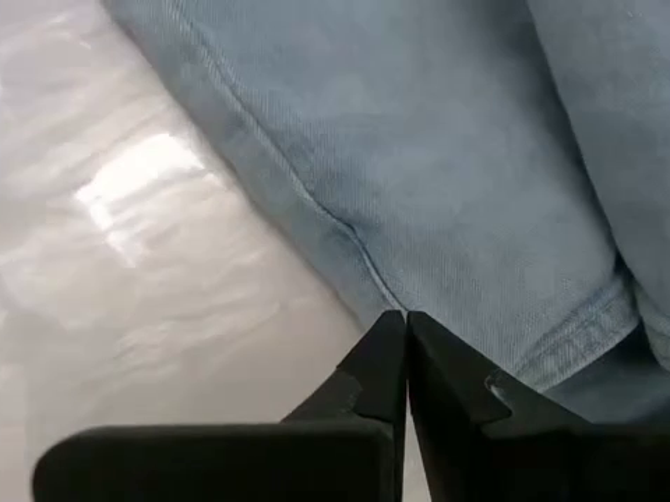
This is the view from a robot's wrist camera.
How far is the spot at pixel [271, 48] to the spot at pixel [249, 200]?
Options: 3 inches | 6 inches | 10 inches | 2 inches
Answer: 2 inches
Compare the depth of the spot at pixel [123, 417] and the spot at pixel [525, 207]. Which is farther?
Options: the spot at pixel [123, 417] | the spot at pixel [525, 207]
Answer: the spot at pixel [525, 207]
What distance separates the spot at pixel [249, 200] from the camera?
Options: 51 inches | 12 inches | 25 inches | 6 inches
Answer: 6 inches
